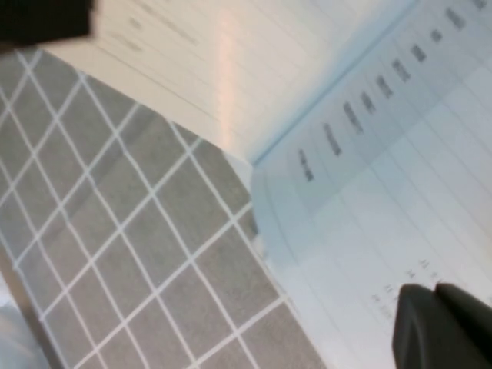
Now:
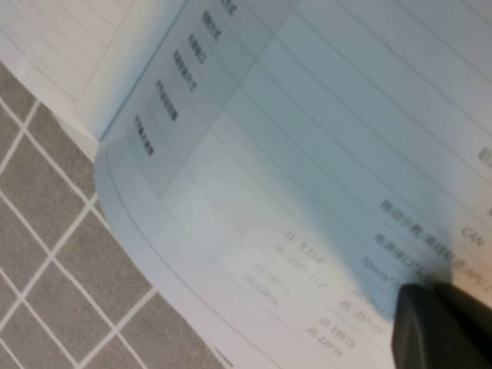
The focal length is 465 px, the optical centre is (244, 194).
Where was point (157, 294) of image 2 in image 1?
[282, 304]
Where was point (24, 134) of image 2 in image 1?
[188, 157]
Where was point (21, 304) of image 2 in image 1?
[154, 298]
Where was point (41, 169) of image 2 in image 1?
[197, 186]
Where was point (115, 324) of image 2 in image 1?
[237, 327]
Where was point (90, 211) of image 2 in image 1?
[233, 226]
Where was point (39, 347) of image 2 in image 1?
[163, 340]
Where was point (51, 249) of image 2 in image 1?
[191, 254]
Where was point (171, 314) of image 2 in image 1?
[292, 325]
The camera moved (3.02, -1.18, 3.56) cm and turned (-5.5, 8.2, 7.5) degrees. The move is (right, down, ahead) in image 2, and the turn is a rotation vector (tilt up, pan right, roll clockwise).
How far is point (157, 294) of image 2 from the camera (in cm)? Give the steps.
Same point in image 1: (282, 304)
Lens distortion: small
With the camera's turn undone = (282, 304) rotated by (5.5, -8.2, -7.5) degrees = (226, 256)
Parallax in x = 226 − 157 = 69 px
Pixels from centre = 226 − 244 = -18 px
Depth = (focal length × move right − pixels from centre × move ahead) ÷ parallax = (465 × 3.02 − (-18) × 3.56) ÷ 69 = (1404.3 − (-64.08)) ÷ 69 = 1468.38 ÷ 69 = 21.3 cm
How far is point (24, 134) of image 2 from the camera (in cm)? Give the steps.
Same point in image 1: (188, 157)
Lens distortion: small
With the camera's turn undone = (188, 157) rotated by (5.5, -8.2, -7.5) degrees = (110, 122)
Parallax in x = 110 − 24 = 86 px
Pixels from centre = 110 − 244 = -134 px
Depth = (focal length × move right − pixels from centre × move ahead) ÷ parallax = (465 × 3.02 − (-134) × 3.56) ÷ 86 = (1404.3 − (-477.04)) ÷ 86 = 1881.34 ÷ 86 = 21.9 cm
